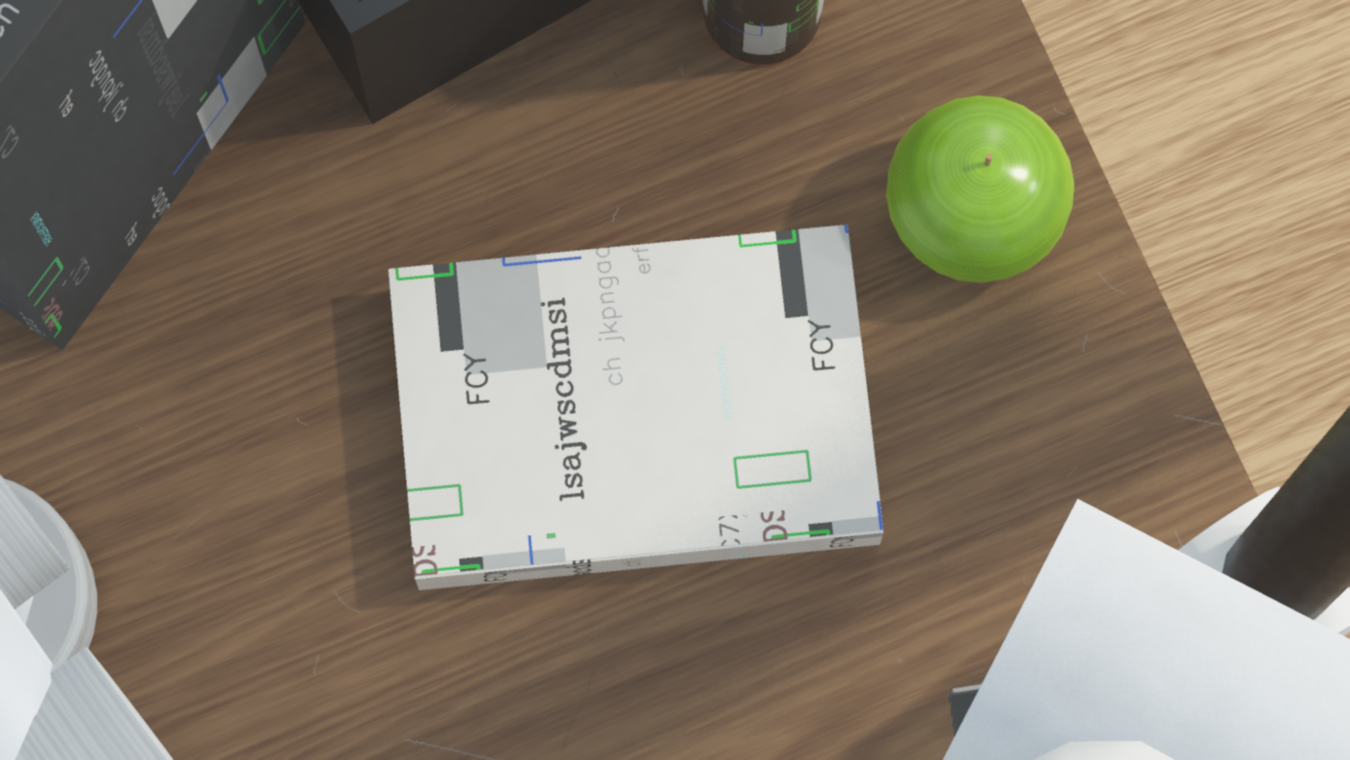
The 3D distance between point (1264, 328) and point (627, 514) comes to 4 feet.
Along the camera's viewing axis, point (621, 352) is 5 feet out.
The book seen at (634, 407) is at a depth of 5 feet.
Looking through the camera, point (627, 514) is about 5 feet away.
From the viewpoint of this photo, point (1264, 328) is 8 feet away.
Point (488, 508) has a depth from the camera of 5 feet.
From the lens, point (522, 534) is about 5 feet away.
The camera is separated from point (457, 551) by 5 feet.
